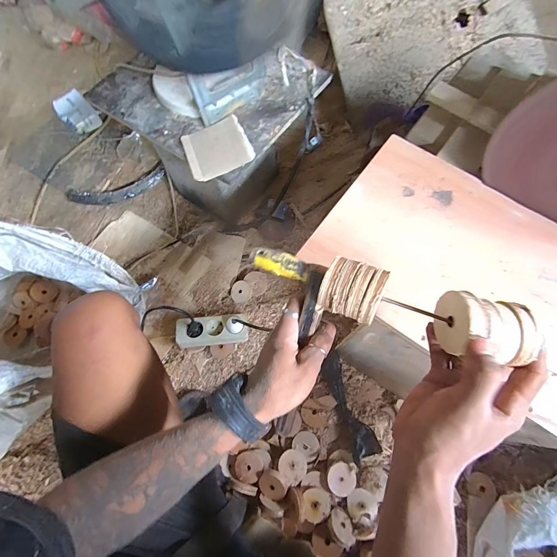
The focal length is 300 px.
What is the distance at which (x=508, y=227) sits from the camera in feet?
1.488

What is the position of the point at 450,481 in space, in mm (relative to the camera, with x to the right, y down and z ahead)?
(130, 154, 227)

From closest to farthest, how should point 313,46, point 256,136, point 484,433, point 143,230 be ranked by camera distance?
point 484,433
point 256,136
point 143,230
point 313,46

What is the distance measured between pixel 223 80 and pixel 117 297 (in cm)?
40.7

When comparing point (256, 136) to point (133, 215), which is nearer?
point (256, 136)

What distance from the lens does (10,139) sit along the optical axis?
104.5 centimetres

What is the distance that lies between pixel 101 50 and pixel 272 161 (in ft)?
3.648

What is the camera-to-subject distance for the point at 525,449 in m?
0.598

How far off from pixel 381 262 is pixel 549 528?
508 mm

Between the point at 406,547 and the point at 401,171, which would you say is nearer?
the point at 406,547

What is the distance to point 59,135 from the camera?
103.3 cm

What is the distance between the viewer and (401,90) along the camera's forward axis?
0.951 m

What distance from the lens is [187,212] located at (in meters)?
0.881

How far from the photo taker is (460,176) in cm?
49.5

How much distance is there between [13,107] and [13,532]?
1.531 metres

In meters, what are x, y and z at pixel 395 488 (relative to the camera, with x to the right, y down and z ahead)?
(0.097, 0.174, 0.249)

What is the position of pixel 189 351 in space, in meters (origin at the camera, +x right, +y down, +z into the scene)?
(-0.207, 0.169, 0.697)

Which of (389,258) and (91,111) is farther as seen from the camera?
(91,111)

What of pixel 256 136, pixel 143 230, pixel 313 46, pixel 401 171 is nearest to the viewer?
pixel 401 171

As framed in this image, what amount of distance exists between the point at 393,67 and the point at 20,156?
1.287 meters

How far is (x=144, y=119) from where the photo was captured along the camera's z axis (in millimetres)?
583

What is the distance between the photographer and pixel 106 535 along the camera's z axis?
0.264 meters

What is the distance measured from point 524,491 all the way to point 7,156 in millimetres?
1634
